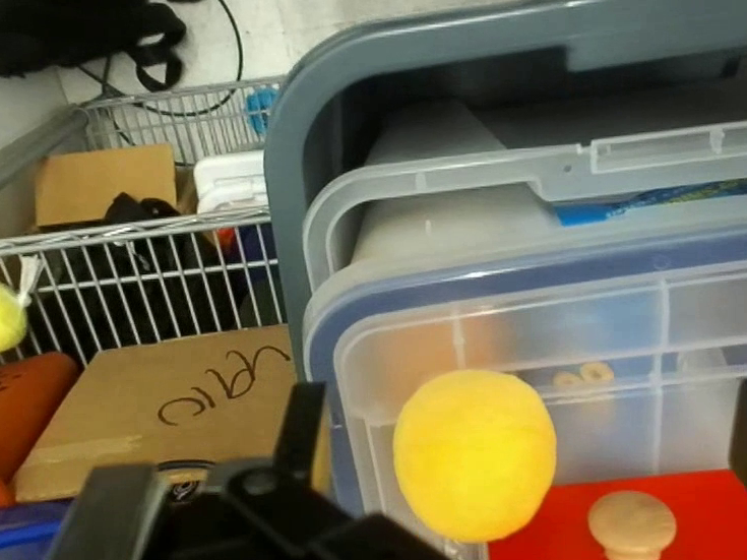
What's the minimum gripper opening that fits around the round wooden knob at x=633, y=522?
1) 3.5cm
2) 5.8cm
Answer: 1
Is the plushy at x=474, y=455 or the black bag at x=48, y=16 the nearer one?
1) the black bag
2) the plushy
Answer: 2
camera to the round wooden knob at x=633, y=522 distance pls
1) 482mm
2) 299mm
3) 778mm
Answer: 2
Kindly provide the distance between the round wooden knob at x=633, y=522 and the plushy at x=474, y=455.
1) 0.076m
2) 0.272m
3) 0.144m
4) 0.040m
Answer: 1
